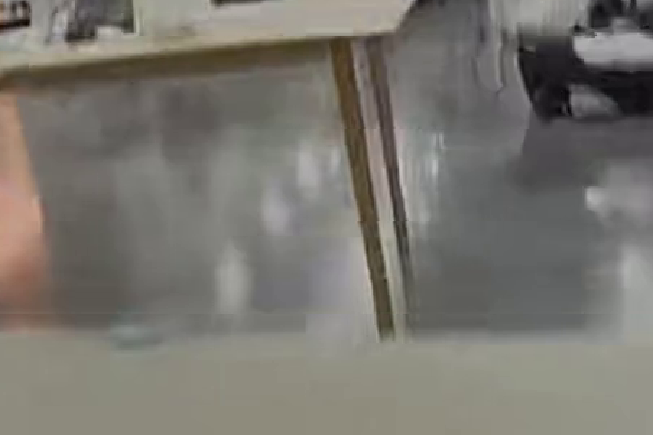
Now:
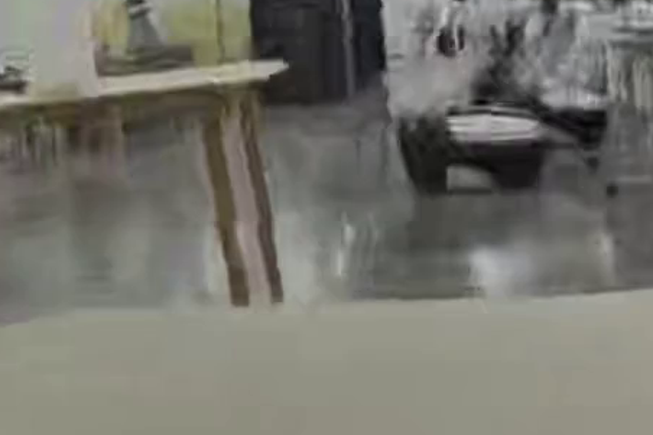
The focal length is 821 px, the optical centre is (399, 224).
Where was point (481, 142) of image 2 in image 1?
[607, 67]
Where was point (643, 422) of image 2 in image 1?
out of view
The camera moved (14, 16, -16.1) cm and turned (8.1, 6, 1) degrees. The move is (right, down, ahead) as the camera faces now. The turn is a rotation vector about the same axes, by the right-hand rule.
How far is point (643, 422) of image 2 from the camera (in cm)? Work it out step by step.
Same point in image 1: out of view, so can't triangulate
Depth by eye: about 72.6 cm
